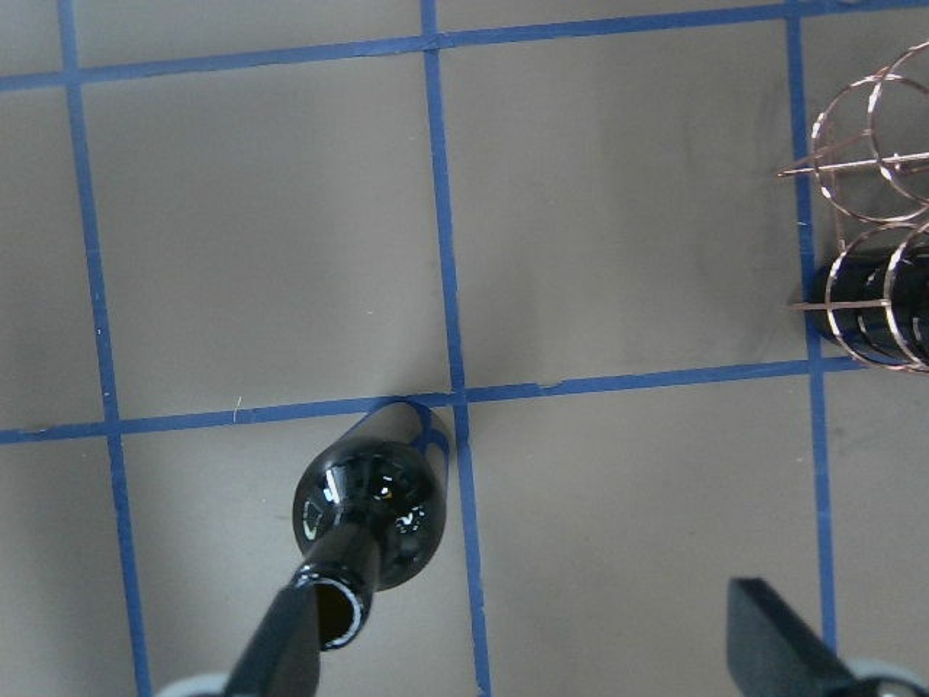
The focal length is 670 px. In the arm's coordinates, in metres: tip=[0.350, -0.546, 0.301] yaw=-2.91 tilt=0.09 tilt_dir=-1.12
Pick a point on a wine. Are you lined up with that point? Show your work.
Wine: pixel (365, 524)
Where the gripper would land: (496, 430)
Offset right in the picture ≈ -0.058 m
Offset up in the picture ≈ -0.013 m
Picture right, in the arm's axes = (cos(yaw), sin(yaw)) = (cos(-2.91), sin(-2.91)) = (-0.973, -0.230)
Picture up, in the arm's axes = (-sin(yaw), cos(yaw)) = (0.230, -0.973)
Move = offset right × picture right + offset up × picture up = -0.058 × (-0.973, -0.230) + (-0.013) × (0.230, -0.973) = (0.053, 0.026) m
New position = tip + move = (0.350, -0.546) + (0.053, 0.026) = (0.403, -0.520) m
Distance to move = √(0.053² + 0.026²) = 0.059 m
Lined up (within 0.02 m)? 0.059 ≥ 0.02, so no
